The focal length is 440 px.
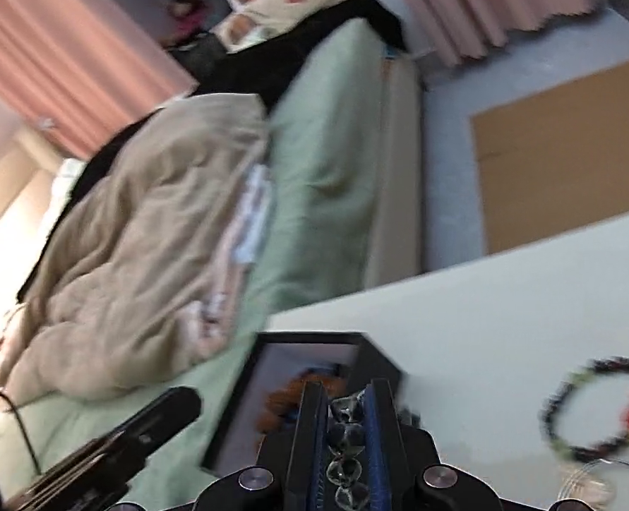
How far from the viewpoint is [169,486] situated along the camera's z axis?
361 millimetres

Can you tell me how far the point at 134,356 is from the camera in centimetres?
47.2

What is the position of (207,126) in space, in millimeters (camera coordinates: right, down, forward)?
(-189, -226, 725)

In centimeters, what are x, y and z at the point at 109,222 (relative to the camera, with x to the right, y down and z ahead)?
(-40.4, -6.9, 79.1)

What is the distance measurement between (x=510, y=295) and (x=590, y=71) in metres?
1.18

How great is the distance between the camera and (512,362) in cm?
24.5

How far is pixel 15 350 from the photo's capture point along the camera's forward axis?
38.10 inches

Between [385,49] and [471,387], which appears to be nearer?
[471,387]

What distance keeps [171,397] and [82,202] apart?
2.653 feet

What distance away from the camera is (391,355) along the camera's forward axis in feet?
1.03

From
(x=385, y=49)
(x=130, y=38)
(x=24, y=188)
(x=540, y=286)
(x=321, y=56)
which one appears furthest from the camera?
(x=24, y=188)

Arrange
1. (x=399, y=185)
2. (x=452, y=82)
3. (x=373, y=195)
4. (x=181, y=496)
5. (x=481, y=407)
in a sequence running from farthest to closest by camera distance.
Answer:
(x=452, y=82) → (x=399, y=185) → (x=373, y=195) → (x=181, y=496) → (x=481, y=407)

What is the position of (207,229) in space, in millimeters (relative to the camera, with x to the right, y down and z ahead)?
(-151, -38, 601)

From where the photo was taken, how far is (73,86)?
72.74 inches

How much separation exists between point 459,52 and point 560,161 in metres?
0.74

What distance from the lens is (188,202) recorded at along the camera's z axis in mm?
652

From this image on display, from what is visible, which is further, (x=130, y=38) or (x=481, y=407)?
(x=130, y=38)

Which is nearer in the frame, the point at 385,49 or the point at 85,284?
the point at 85,284

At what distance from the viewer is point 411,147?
1.09m

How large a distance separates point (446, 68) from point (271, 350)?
63.00 inches

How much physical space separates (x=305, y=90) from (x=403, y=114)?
0.33m

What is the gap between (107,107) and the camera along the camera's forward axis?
76.64 inches

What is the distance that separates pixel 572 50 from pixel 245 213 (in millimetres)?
1262
